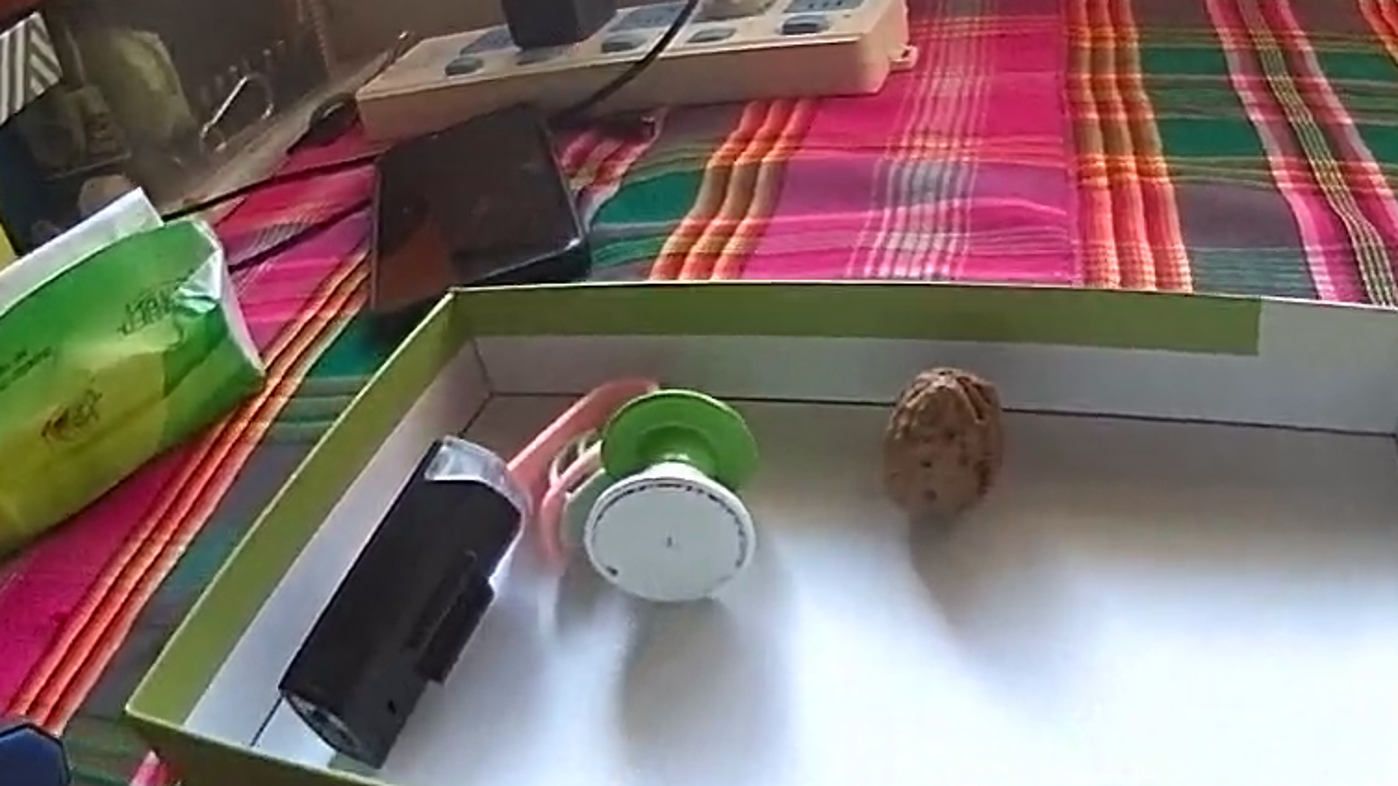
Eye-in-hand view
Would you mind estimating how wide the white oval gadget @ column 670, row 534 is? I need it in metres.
0.035
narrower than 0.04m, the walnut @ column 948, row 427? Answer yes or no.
yes
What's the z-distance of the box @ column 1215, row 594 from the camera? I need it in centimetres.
21.9
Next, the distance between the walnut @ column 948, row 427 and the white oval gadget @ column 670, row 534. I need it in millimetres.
60
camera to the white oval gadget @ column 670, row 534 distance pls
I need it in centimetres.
22.5
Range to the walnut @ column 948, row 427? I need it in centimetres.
22.9
